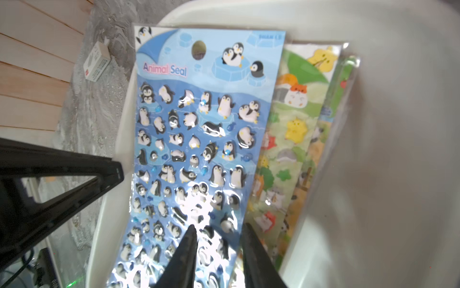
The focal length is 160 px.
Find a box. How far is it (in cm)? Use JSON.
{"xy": [98, 59], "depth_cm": 25.9}
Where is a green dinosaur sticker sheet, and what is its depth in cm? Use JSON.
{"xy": [309, 61], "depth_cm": 7.8}
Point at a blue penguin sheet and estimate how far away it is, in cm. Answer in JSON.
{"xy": [206, 72], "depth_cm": 9.8}
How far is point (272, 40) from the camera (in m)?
0.082
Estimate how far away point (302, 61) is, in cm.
7.9
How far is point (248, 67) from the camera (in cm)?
8.8
